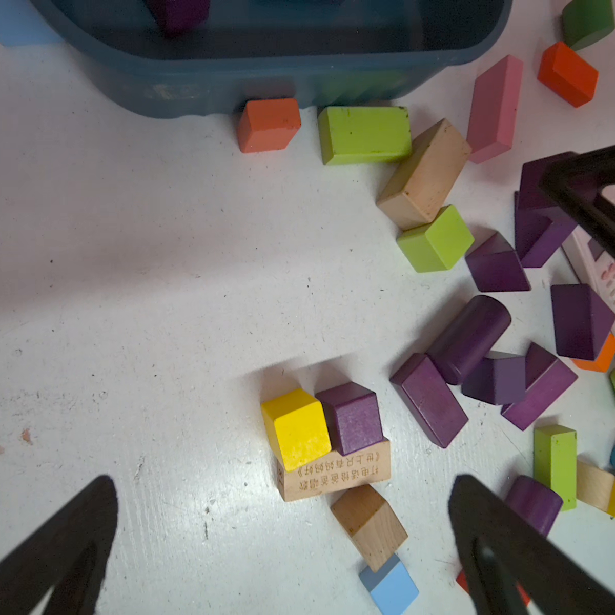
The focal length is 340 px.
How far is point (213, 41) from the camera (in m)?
0.20
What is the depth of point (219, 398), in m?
0.20
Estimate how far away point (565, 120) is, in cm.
29.1
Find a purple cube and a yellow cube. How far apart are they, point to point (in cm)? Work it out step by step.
Purple cube: at (352, 418), depth ≈ 20.0 cm
Yellow cube: at (293, 425), depth ≈ 18.8 cm
Difference in the image plane ≈ 3.5 cm
Depth difference = 20.0 − 18.8 = 1.2 cm
Total distance = √(difference in the image plane² + depth difference²) = √(3.5² + 1.2²) = 3.7 cm
